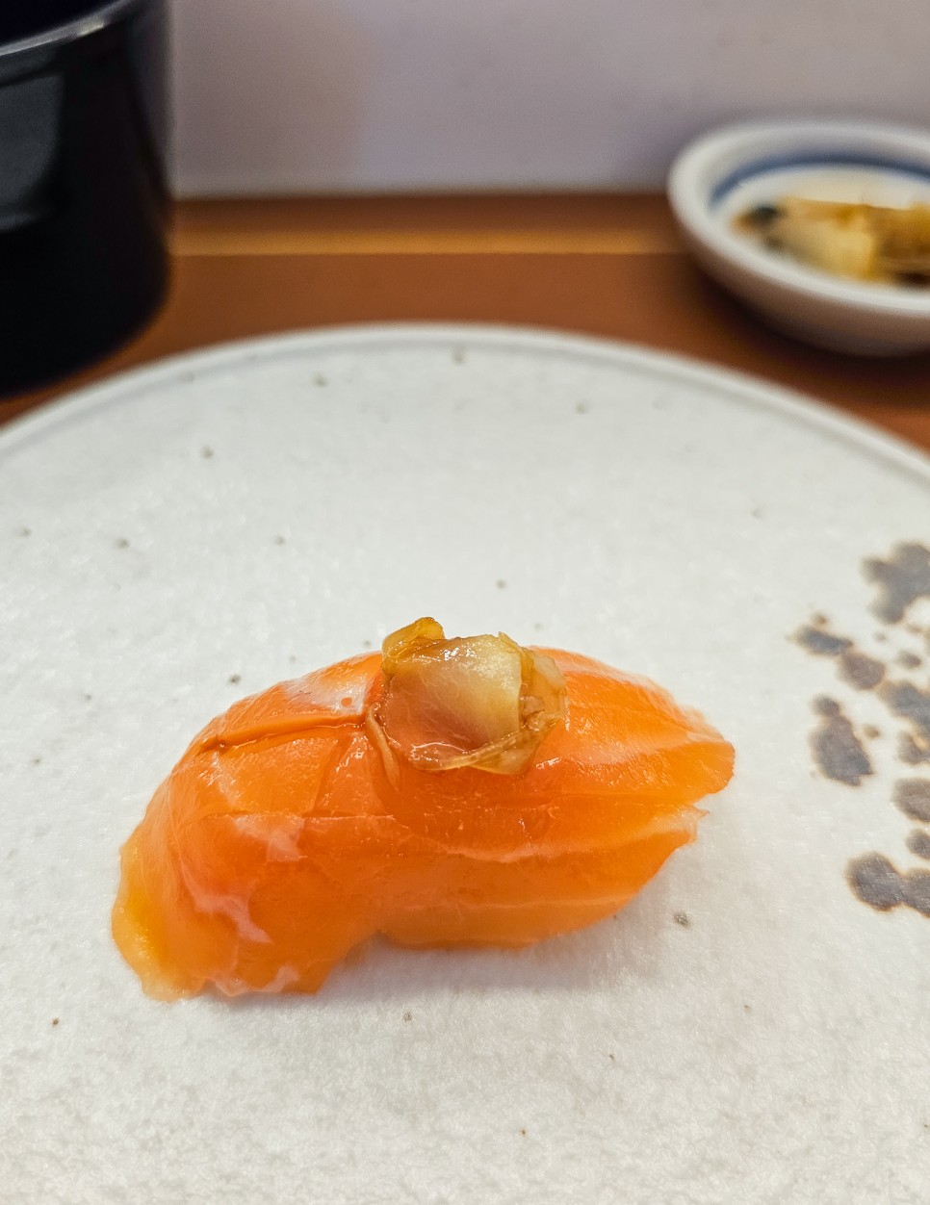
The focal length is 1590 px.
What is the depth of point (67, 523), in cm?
21.6
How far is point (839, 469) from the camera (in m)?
0.228
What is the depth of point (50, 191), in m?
0.220
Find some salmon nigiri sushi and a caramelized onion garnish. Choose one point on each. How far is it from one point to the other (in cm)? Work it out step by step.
Salmon nigiri sushi: pixel (407, 812), depth ≈ 16.8 cm
Caramelized onion garnish: pixel (464, 701), depth ≈ 16.4 cm
Difference across the image ≈ 1.3 cm
Depth difference = 16.8 - 16.4 = 0.4 cm
Straight-line distance = √(difference across the image² + depth difference²) = √(1.3² + 0.4²) = 1.4 cm
